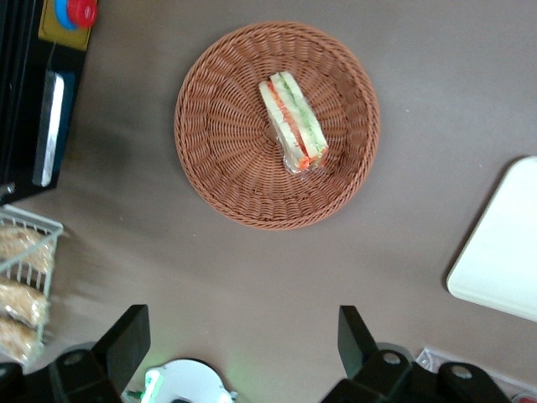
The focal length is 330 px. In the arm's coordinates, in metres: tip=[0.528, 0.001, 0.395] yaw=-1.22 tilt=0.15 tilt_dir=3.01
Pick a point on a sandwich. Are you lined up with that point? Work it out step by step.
Sandwich: at (291, 123)
Where the gripper would land: (278, 168)
Gap right in the image: about 0.021 m
Gap up in the image: about 0.074 m
Image right, in the arm's axes = (cos(yaw), sin(yaw)) = (cos(-1.22), sin(-1.22)) = (0.344, -0.939)
Image up, in the arm's axes = (-sin(yaw), cos(yaw)) = (0.939, 0.344)
Move = gap right * image right + gap up * image up = 0.021 * (0.344, -0.939) + 0.074 * (0.939, 0.344) = (0.077, 0.006) m
Goal = tip + move = (0.528, 0.001) + (0.077, 0.006) = (0.605, 0.007) m
Length of the move = sqrt(0.077^2 + 0.006^2) = 0.077 m
Lined up (within 0.02 m)? 0.077 >= 0.02, so no
